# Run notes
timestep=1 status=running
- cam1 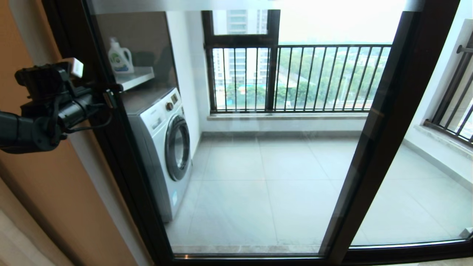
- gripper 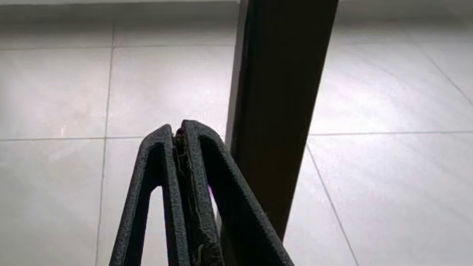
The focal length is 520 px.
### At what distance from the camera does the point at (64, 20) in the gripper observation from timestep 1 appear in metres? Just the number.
2.08

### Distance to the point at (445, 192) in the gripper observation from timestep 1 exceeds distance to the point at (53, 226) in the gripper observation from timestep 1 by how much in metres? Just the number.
0.30

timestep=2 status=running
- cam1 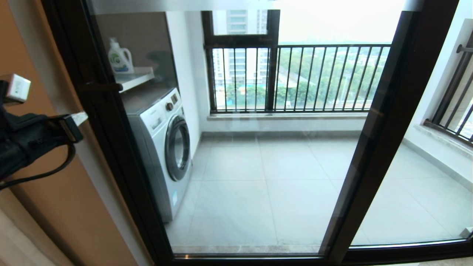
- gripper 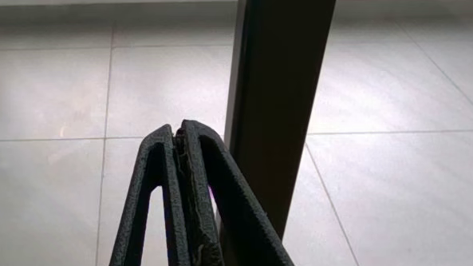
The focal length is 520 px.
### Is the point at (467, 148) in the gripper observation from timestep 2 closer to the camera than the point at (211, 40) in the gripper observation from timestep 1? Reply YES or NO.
YES.

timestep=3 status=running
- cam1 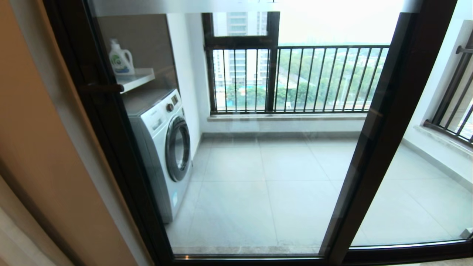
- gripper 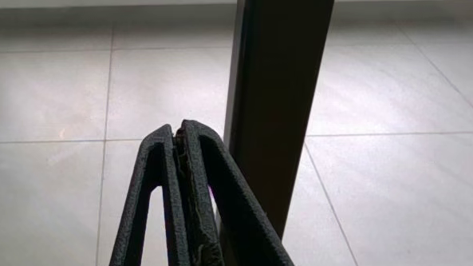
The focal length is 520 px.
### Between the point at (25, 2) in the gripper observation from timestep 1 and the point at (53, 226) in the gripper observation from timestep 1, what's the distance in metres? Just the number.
1.23

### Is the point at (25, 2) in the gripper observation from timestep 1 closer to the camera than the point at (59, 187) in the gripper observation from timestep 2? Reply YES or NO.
NO.

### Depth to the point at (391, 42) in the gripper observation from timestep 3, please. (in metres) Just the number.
2.19

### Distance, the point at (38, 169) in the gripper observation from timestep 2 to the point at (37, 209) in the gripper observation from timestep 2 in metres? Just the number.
0.16

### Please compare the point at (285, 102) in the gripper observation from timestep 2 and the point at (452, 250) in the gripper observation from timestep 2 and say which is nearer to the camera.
point at (285, 102) in the gripper observation from timestep 2

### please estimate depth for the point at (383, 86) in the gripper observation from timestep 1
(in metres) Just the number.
1.94

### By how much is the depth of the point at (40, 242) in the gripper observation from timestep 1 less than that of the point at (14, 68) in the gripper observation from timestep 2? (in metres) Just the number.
0.58

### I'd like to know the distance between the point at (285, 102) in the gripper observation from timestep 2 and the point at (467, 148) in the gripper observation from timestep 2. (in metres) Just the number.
1.24

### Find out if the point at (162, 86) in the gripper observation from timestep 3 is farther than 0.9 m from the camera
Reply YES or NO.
YES.

